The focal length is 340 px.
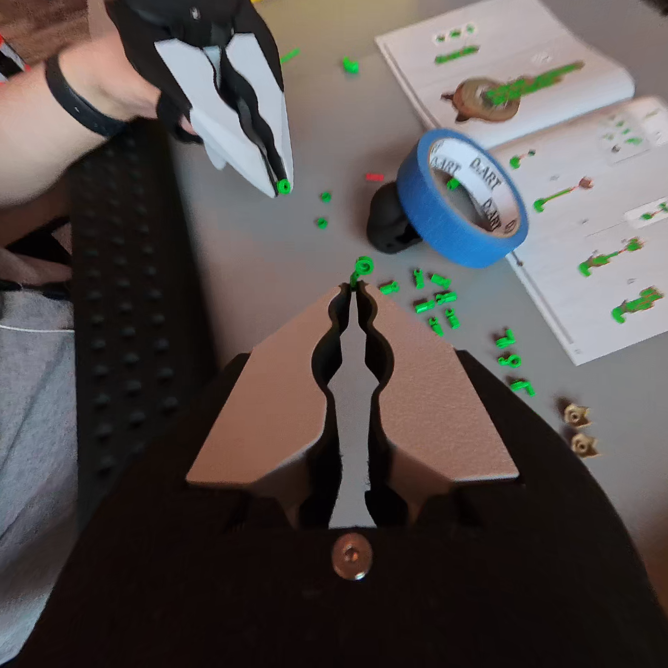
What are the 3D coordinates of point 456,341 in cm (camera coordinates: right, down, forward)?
(8.8, 0.5, 23.7)

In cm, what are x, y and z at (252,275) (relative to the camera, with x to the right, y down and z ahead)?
(-6.5, -4.9, 28.6)

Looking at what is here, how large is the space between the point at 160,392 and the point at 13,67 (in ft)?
2.890

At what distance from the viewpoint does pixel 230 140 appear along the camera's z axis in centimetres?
21.0

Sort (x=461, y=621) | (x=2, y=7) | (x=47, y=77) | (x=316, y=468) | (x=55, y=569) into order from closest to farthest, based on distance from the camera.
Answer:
(x=461, y=621) → (x=316, y=468) → (x=47, y=77) → (x=55, y=569) → (x=2, y=7)

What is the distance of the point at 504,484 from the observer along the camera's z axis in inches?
2.48

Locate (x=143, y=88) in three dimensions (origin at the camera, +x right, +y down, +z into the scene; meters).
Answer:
(-0.134, -0.176, 0.247)

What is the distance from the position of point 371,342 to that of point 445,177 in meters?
0.243

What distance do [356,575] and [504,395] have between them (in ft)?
0.167

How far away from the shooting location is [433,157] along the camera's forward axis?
24.3 cm

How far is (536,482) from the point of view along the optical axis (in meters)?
0.062

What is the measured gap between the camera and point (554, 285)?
236 millimetres

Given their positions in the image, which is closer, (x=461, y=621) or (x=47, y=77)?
(x=461, y=621)

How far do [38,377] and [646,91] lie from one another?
56.1 cm

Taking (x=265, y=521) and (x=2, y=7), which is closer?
(x=265, y=521)

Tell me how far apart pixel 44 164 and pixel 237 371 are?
38.8 centimetres

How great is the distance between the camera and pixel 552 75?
0.951ft

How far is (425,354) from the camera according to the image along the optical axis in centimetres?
9.3

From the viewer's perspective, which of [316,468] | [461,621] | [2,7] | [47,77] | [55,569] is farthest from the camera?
[2,7]

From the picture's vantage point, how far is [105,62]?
0.252m

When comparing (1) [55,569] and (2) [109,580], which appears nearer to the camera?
(2) [109,580]

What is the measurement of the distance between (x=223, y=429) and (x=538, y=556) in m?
0.062

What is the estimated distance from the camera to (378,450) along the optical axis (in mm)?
73
